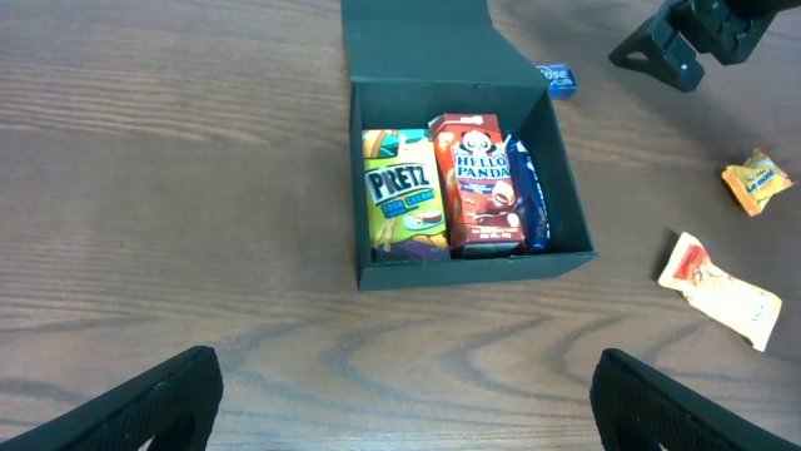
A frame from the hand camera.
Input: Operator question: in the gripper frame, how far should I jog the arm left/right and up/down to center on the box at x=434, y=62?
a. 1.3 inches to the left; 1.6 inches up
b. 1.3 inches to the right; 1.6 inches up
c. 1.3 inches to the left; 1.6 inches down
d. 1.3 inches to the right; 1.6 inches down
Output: b
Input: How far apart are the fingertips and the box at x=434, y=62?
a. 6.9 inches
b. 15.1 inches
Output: b
